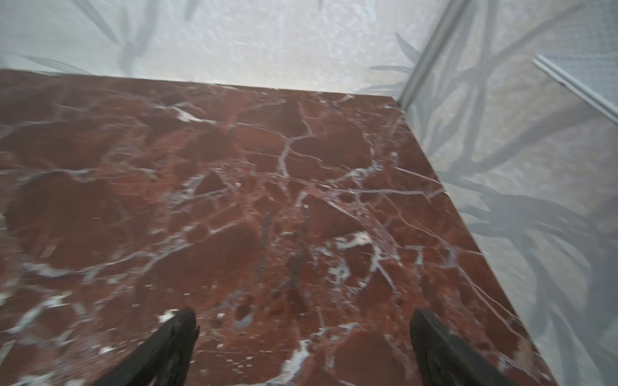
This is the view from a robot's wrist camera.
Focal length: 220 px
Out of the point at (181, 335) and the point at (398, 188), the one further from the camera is the point at (398, 188).
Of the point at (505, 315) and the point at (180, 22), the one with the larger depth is the point at (180, 22).
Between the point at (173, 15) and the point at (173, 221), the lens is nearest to the point at (173, 221).
